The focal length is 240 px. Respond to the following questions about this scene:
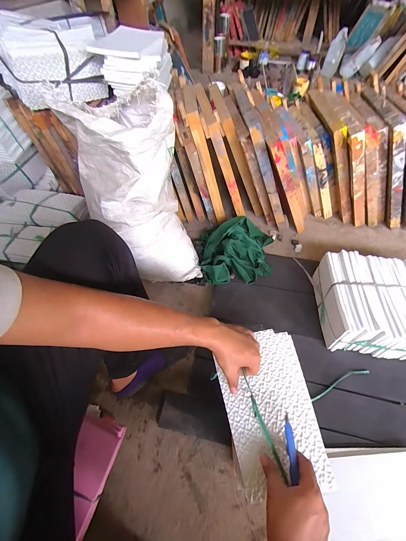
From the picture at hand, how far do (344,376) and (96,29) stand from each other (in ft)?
5.906

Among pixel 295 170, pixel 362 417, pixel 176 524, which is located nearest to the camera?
pixel 176 524

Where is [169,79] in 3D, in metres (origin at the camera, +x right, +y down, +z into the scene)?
(-0.126, -0.719, 0.910)

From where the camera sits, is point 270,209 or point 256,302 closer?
point 256,302

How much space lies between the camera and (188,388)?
718mm

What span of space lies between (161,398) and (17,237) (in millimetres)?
682

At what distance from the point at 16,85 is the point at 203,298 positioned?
0.870 metres

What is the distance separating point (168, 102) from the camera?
622 millimetres

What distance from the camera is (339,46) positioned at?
78.18 inches

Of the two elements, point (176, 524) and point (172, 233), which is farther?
point (172, 233)

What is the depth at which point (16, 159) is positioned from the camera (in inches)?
35.48

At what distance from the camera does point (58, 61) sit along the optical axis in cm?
69.3

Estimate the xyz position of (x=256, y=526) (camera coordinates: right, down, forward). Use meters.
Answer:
(0.123, 0.585, 0.553)

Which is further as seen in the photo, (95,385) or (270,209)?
(270,209)

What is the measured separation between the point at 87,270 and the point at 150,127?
0.371 m

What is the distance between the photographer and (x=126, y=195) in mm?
678

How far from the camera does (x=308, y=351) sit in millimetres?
771

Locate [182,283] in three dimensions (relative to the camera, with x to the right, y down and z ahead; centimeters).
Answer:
(-7.9, 5.1, 93.8)

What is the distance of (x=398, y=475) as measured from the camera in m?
0.582

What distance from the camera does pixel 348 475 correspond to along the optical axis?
22.98 inches

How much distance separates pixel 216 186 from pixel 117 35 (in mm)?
561

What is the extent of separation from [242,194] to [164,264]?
0.569 m

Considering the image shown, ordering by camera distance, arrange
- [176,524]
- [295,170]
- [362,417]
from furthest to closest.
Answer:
1. [295,170]
2. [362,417]
3. [176,524]
